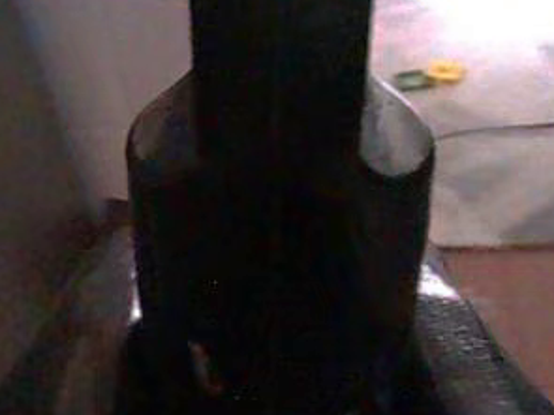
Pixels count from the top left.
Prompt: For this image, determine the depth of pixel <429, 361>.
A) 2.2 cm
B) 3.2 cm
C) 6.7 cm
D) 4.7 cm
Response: C)

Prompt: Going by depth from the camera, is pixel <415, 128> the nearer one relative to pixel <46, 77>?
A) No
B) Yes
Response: B)

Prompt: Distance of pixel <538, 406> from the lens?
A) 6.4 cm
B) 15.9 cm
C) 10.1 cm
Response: A)

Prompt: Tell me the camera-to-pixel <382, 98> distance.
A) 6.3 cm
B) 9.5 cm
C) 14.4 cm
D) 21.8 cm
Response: A)

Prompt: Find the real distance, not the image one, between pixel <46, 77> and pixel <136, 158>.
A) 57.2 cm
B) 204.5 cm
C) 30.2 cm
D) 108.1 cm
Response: D)

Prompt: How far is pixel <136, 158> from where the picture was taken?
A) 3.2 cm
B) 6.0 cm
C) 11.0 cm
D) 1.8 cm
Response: B)

